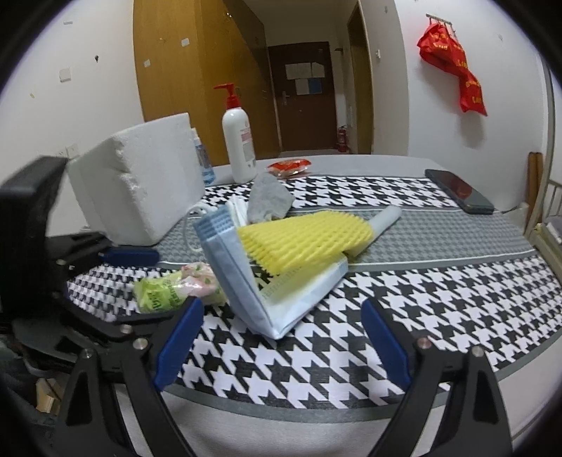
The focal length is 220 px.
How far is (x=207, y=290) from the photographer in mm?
160

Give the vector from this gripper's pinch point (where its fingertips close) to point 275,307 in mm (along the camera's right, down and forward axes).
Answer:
(-5, 10, 12)

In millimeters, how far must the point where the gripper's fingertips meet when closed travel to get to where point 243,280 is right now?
28

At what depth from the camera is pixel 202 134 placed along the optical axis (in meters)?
1.308

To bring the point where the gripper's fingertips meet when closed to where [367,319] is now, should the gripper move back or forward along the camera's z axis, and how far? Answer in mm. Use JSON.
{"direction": "back", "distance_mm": 31}

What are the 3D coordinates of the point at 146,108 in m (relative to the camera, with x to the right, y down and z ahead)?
(-1.038, -1.007, 1.185)

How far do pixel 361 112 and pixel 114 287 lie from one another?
112.36 inches

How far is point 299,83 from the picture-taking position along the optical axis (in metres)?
2.930

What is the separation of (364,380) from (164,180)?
1.053ft

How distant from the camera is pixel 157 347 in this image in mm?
68

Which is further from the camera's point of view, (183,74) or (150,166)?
(183,74)

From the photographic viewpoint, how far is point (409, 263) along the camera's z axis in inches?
7.02

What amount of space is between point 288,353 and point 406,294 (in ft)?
0.346

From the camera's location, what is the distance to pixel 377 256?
194mm

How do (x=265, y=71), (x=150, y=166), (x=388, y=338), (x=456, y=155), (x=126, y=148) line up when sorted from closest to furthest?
(x=388, y=338)
(x=126, y=148)
(x=150, y=166)
(x=456, y=155)
(x=265, y=71)

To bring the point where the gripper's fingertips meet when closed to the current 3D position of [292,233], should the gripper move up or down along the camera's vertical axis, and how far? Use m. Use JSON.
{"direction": "up", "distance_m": 0.041}

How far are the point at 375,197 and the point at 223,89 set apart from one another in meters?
1.677

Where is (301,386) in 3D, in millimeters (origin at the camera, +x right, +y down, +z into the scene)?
(12, 90, 109)

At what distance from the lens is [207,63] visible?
3.478 ft

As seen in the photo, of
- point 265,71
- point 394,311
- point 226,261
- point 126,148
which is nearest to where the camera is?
point 226,261

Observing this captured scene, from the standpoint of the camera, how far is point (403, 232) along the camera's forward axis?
8.58 inches

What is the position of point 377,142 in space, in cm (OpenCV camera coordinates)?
(87.6, -88.1, 168.0)

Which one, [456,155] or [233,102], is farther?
[456,155]

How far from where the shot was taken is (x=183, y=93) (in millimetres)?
1123

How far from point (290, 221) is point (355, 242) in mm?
59

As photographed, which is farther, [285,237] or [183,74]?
[183,74]

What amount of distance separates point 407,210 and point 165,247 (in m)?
0.328
